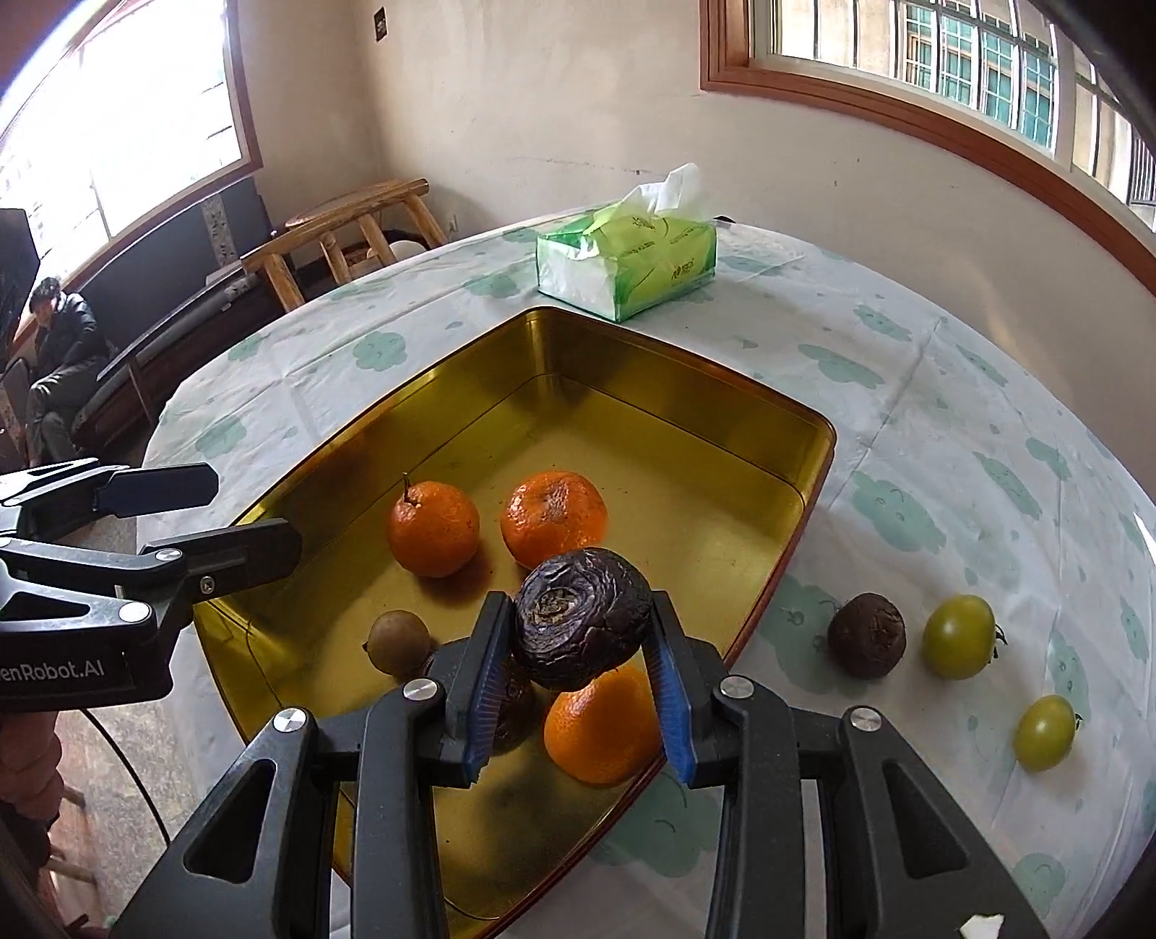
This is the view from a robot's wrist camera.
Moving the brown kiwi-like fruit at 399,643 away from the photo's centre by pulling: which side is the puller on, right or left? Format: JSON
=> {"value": "left"}
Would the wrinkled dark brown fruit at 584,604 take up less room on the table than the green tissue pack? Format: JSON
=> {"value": "yes"}
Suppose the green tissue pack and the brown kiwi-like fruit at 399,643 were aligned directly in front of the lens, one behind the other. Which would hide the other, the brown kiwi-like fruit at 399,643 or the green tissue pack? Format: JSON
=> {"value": "the brown kiwi-like fruit"}
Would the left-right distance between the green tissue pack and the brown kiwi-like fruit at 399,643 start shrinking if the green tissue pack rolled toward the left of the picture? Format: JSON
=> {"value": "yes"}
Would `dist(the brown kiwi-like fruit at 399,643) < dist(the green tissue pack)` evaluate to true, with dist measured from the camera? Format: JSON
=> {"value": "yes"}
